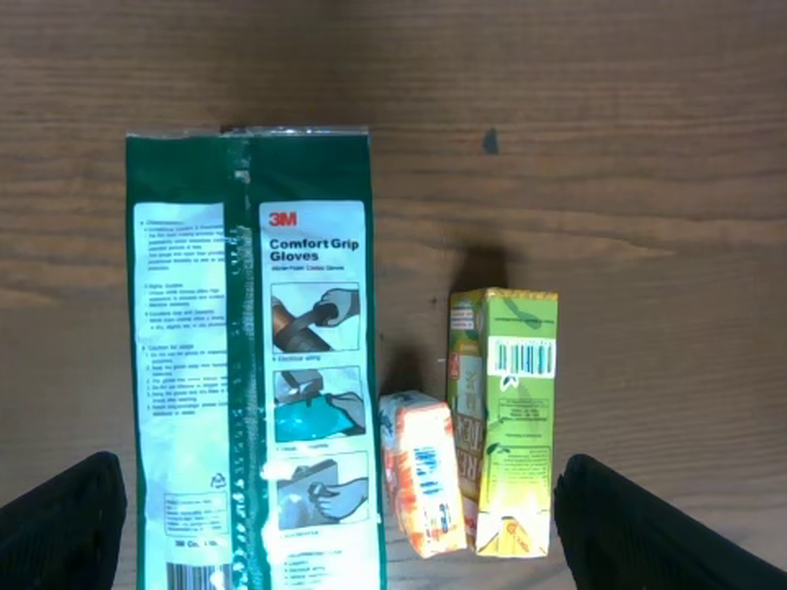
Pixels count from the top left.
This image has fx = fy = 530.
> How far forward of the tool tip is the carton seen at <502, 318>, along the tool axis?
Around 16.2 centimeters.
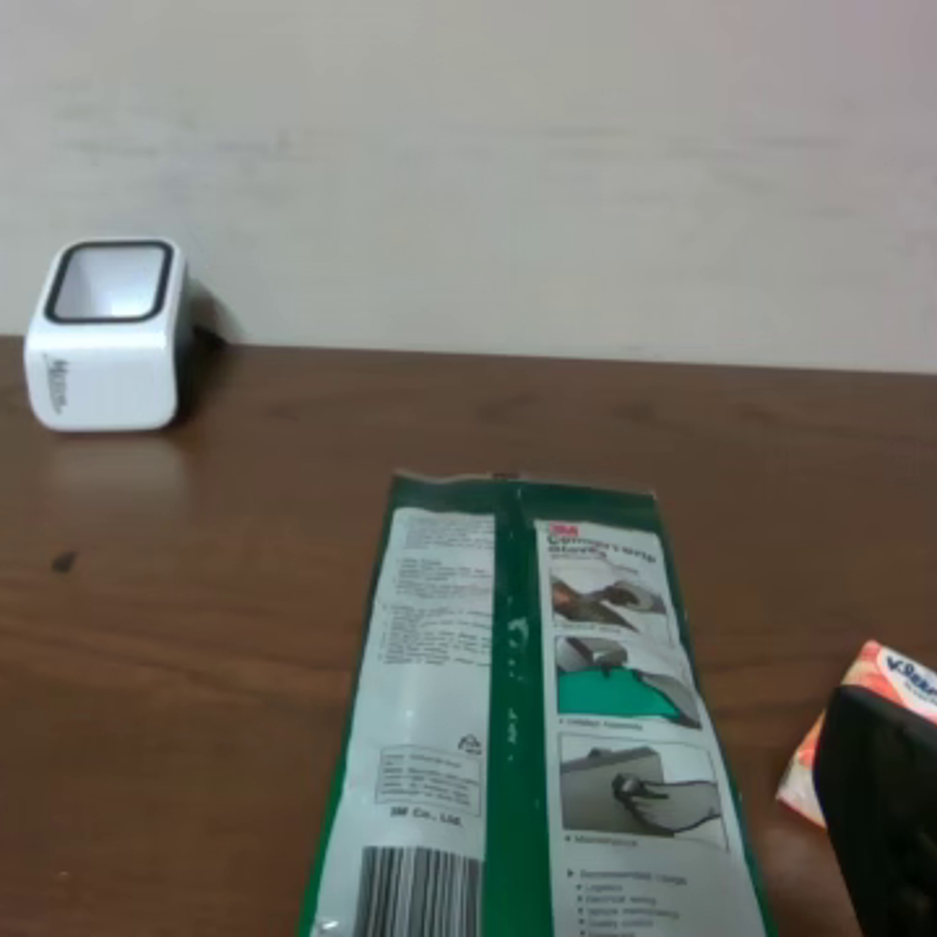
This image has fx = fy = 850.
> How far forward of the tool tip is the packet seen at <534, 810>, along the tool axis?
Around 12.7 centimeters.
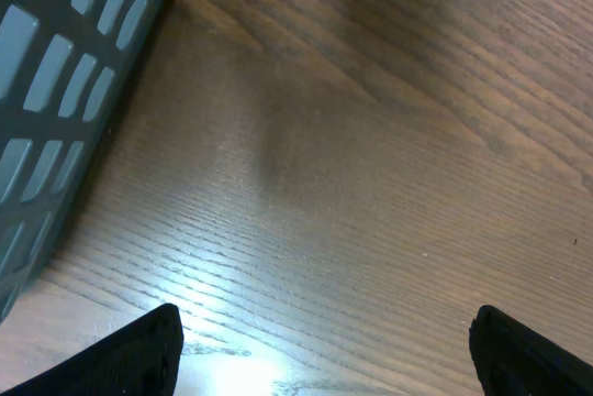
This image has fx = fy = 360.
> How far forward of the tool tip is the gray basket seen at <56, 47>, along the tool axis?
Around 5.3 centimeters.
